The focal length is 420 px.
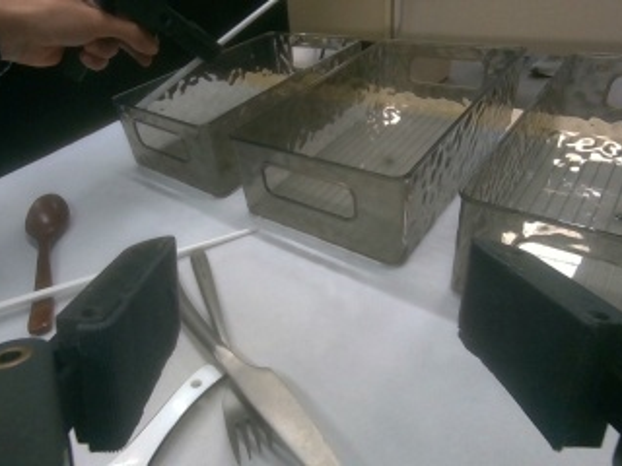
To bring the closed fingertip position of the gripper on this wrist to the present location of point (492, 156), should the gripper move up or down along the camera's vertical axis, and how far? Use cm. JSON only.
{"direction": "up", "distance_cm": 5.5}

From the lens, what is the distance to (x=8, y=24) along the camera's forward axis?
12.42 inches

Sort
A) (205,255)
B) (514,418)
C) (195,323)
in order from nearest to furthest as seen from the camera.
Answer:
(514,418) → (195,323) → (205,255)

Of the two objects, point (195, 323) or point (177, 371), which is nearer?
point (177, 371)

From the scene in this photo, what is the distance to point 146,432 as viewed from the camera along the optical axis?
0.700 feet

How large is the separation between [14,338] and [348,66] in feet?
1.30

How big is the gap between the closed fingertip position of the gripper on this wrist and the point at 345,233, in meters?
0.20

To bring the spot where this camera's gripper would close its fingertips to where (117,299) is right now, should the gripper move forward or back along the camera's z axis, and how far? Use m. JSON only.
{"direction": "back", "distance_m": 0.046}

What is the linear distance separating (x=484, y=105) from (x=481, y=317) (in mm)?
306

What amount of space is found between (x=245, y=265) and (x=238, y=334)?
6.6 centimetres

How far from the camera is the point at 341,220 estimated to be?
0.31m

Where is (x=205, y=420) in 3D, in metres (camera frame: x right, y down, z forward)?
(-0.059, 0.104, 0.231)

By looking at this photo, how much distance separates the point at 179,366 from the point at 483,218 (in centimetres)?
20.0

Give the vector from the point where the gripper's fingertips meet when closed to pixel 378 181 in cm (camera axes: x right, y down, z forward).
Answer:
(4.1, -3.9, 15.5)

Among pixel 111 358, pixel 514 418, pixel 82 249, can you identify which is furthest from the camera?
pixel 82 249

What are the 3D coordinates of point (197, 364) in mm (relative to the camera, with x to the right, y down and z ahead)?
(-72, 82, 261)

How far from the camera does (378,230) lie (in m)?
0.29

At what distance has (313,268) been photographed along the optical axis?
1.035ft

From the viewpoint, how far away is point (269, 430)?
8.34 inches

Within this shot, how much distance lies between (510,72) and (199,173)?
301 millimetres

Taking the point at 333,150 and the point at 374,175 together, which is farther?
the point at 333,150

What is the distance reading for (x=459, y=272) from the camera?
27.6cm

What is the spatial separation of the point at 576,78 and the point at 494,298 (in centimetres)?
40.7

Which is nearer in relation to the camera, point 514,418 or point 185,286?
point 514,418

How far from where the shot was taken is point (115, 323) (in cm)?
6.2

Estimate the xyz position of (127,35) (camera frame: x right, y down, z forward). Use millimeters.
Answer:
(-162, -174, 360)

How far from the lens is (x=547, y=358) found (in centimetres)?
7.7
